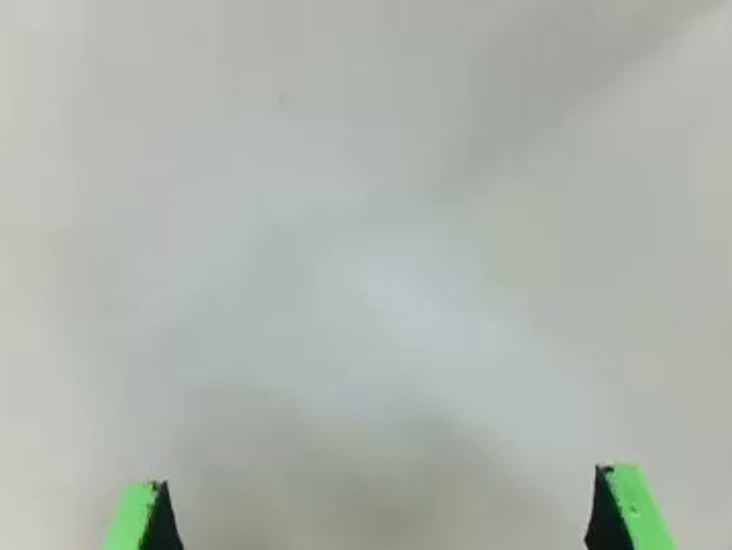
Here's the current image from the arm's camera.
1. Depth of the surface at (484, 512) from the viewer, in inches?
9.8 inches
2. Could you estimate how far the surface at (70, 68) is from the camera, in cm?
24.5 centimetres
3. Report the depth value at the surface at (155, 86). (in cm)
24.9 centimetres
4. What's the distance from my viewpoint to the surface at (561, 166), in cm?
26.8 centimetres
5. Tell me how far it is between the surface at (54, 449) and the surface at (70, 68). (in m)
0.133 metres
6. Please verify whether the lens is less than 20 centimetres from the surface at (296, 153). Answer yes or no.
no
